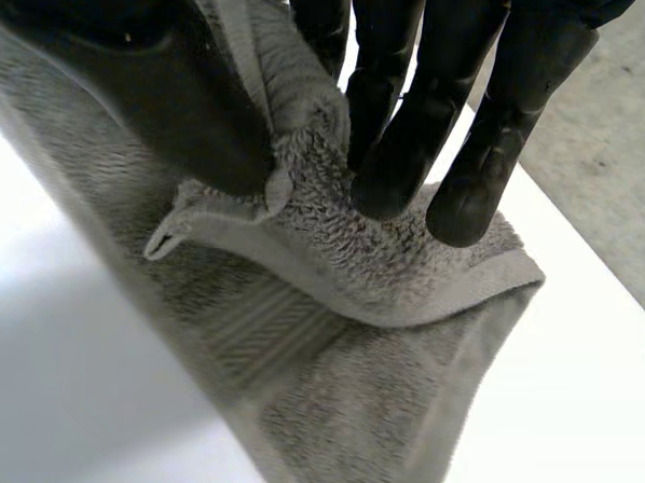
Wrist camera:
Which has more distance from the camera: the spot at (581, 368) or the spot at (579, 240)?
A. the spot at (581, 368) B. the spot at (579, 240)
B
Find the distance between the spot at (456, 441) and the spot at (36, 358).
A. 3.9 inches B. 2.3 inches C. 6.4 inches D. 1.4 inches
C
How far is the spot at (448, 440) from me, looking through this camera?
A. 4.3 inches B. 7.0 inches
B
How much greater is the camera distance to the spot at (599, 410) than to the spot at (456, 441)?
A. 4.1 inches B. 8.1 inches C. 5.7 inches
A
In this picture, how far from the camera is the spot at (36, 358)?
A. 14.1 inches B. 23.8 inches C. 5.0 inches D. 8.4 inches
C
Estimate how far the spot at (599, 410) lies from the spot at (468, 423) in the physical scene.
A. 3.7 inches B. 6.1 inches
B
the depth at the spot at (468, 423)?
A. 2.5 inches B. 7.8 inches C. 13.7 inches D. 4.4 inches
B
